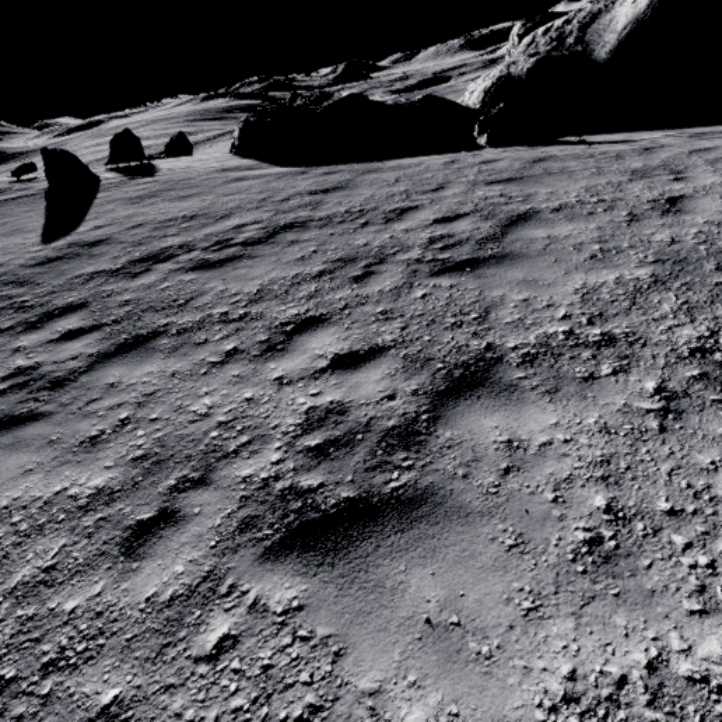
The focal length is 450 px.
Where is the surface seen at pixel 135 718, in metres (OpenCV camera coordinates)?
(-1.12, 1.77, 2.14)

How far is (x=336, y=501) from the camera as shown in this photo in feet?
10.0

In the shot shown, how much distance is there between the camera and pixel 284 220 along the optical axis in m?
9.01

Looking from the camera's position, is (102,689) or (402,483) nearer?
(102,689)

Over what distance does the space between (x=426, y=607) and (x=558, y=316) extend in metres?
3.28

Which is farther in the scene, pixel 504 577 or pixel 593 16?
pixel 593 16

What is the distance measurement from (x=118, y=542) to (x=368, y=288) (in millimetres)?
3936

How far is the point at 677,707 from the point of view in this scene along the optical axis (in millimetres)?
1827

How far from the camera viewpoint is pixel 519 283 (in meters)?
5.28

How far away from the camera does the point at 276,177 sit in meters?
12.7

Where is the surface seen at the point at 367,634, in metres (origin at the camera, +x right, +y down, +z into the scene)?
(0.03, 1.44, 2.29)

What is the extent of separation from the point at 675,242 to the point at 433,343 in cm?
351

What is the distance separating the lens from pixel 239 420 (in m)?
3.98

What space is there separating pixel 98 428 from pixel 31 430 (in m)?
0.77

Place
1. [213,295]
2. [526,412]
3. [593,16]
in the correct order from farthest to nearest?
[593,16] > [213,295] > [526,412]

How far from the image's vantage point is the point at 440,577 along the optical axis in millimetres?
2479

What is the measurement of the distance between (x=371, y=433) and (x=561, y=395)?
1.56 meters

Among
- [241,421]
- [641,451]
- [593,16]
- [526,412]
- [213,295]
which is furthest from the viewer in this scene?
[593,16]

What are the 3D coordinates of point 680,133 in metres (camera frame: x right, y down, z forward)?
(8.59, -6.07, 12.29)

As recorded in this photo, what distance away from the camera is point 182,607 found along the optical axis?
2.58m

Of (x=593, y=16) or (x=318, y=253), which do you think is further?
(x=593, y=16)

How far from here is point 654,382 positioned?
353 cm

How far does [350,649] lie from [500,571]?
92 cm
